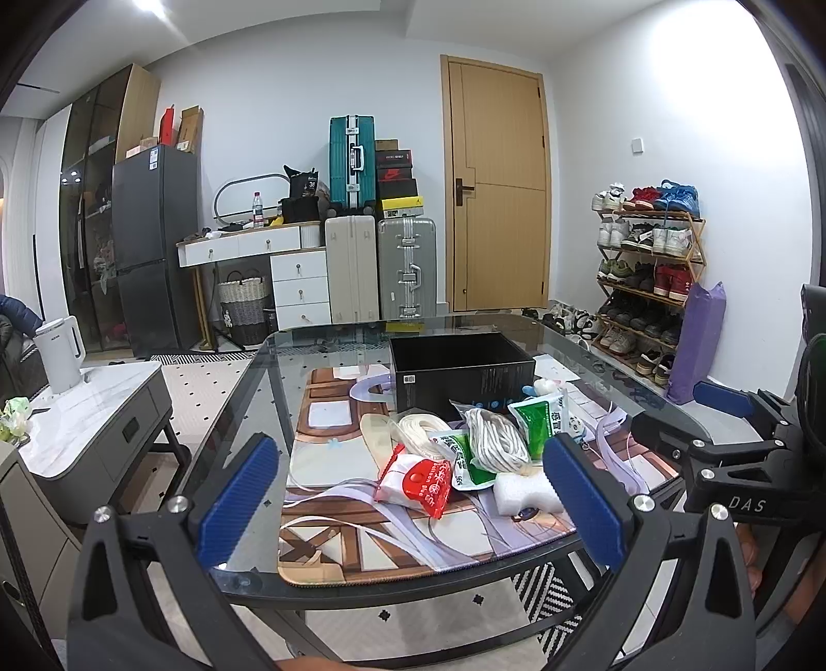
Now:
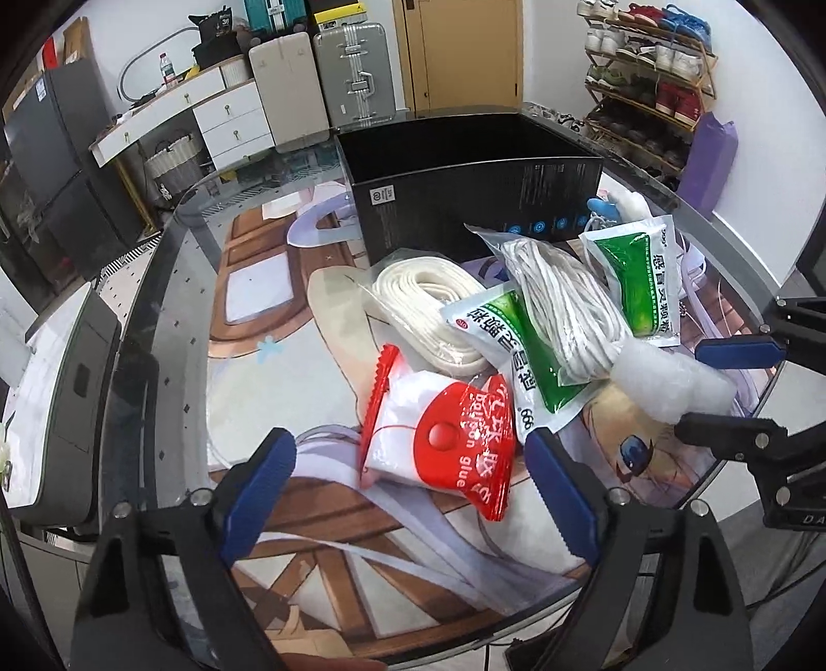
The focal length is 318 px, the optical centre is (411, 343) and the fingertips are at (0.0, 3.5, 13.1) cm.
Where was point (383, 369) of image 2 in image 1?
[395, 453]
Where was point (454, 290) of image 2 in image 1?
[437, 430]
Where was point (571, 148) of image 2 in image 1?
[519, 356]
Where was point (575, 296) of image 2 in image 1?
[493, 433]
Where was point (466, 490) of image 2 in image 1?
[422, 498]
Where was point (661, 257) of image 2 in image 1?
[558, 414]
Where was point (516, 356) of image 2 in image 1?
[457, 454]
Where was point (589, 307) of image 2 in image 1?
[500, 438]
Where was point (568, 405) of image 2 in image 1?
[486, 483]
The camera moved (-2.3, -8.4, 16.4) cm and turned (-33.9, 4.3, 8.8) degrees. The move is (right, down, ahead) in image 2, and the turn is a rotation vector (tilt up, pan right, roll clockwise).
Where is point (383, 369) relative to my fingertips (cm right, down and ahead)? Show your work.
Match in image 1: (395, 453)
Lens distortion: too large to triangulate
Estimated depth ≈ 14.0 cm
Right of the camera = (x - centre x) · depth / focal length = (383 - 411) · 14.0 / 318 = -1.2 cm
Down from the camera = (y - centre y) · depth / focal length = (369 - 343) · 14.0 / 318 = 1.1 cm
From the fingertips = (right, down, depth) - fingertips = (-1.2, 1.1, 14.0) - (0.0, 3.5, 13.1) = (-1.2, -2.4, 0.9) cm
If I closed now, would that point be between the fingertips? no
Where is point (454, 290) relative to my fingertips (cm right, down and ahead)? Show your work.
Match in image 1: (437, 430)
Lens distortion: too large to triangulate
Estimated depth ≈ 17.7 cm
Right of the camera = (x - centre x) · depth / focal length = (454 - 411) · 17.7 / 318 = 2.4 cm
Down from the camera = (y - centre y) · depth / focal length = (290 - 343) · 17.7 / 318 = -2.9 cm
From the fingertips = (right, down, depth) - fingertips = (2.4, -2.9, 17.7) - (0.0, 3.5, 13.1) = (2.4, -6.4, 4.6) cm
If I closed now, would that point be between the fingertips? no
